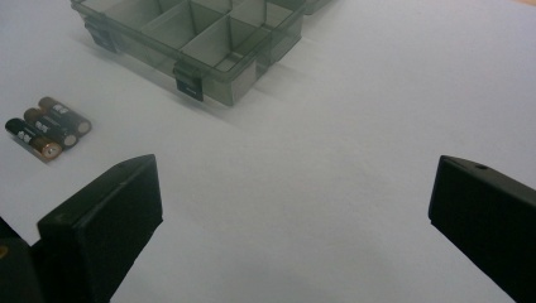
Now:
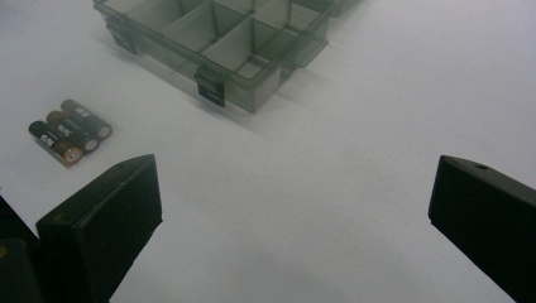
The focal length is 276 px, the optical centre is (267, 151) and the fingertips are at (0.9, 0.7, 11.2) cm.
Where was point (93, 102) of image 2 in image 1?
[71, 99]
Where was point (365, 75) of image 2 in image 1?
[338, 69]
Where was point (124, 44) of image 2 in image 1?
[103, 43]
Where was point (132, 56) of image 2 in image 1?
[111, 55]
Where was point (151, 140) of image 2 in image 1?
[131, 135]
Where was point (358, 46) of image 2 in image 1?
[331, 42]
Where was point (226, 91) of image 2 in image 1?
[204, 86]
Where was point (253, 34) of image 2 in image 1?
[230, 32]
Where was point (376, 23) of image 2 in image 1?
[347, 21]
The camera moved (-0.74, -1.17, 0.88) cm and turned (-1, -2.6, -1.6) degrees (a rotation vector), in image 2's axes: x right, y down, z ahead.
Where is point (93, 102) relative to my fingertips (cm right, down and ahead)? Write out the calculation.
In image 1: (71, 99)
Lens distortion: small
Without the rotation = (71, 99) rotated by (1, 2.6, 1.6) degrees = (90, 91)
Shift in y = 91 - 102 = -11 px
Pixels from centre = 91 - 151 = -60 px
Depth = (focal length × move down - pixels from centre × move ahead) / shift = (276 × (-1.17) - (-60) × 0.88) / (-11) = (-322.92 - (-52.8)) / (-11) = -270.12 / (-11) = 24.6 cm
Right of the camera ≈ -15.7 cm
Down from the camera ≈ -4.4 cm
Offset = (right, down, depth) - fingertips = (-15.7, -4.4, 24.6) - (0.9, 0.7, 11.2) = (-16.6, -5.1, 13.4) cm
Between the fingers? no
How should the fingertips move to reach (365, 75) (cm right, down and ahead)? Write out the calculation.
In image 1: (338, 69)
Lens distortion: small
Without the rotation = (338, 69) rotated by (1, 2.6, 1.6) degrees = (354, 65)
Shift in x = 354 - 365 = -11 px
Pixels from centre = 354 - 267 = 87 px
Depth = (focal length × move right - pixels from centre × move ahead) / shift = (276 × (-0.74) - 87 × 0.88) / (-11) = (-204.24 - 76.56) / (-11) = -280.8 / (-11) = 25.5 cm
Right of the camera ≈ 9.2 cm
Down from the camera ≈ -7.1 cm
Offset = (right, down, depth) - fingertips = (9.2, -7.1, 25.5) - (0.9, 0.7, 11.2) = (8.3, -7.8, 14.3) cm
Between the fingers? no
